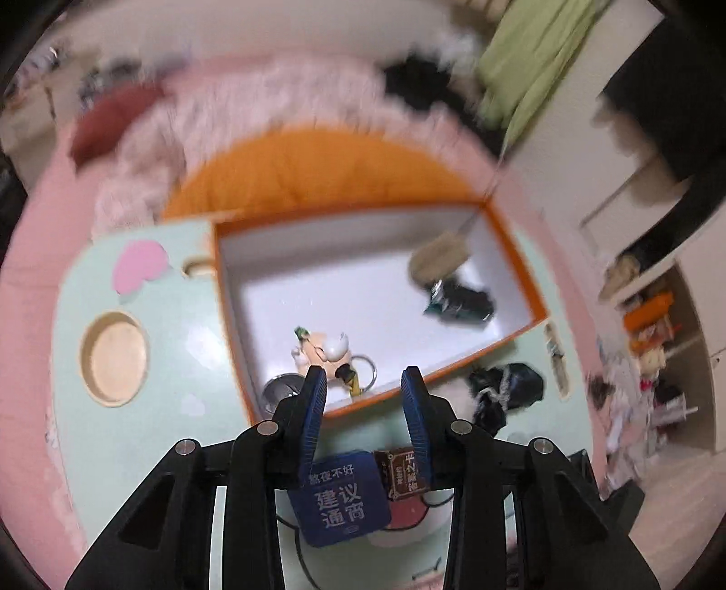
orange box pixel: (512, 244)
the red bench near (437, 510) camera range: Can't see any red bench.
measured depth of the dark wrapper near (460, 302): 9.5 inches.
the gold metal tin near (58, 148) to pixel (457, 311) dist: Not in this picture.
